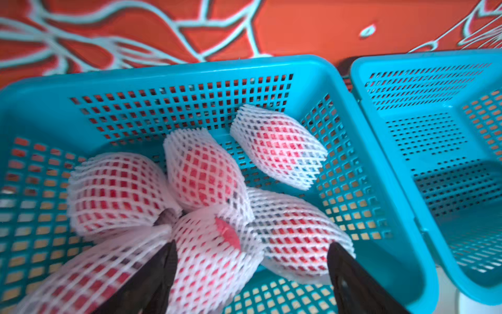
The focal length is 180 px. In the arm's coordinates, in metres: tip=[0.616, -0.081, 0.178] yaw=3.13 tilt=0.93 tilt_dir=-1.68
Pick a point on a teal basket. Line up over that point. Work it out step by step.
Teal basket: pixel (68, 118)
Going straight down, the gripper lands at: (244, 248)
Gap right in the picture ~ -0.196 m
Gap up in the picture ~ 0.121 m
Picture right, in the arm's axes = (cos(yaw), sin(yaw)) = (cos(3.13), sin(3.13)) = (-1.000, 0.012)
Picture up, in the arm's axes = (-sin(yaw), cos(yaw)) = (-0.012, -1.000)
Move = gap right * picture right + gap up * picture up = -0.196 * (-1.000, 0.012) + 0.121 * (-0.012, -1.000) = (0.195, -0.123) m
New position = tip + move = (0.616, -0.081) + (0.195, -0.123) = (0.811, -0.204) m
Distance to move = sqrt(0.195**2 + (-0.123)**2) = 0.231 m
Lined up before the move (within 0.02 m)? 0.231 >= 0.02, so no
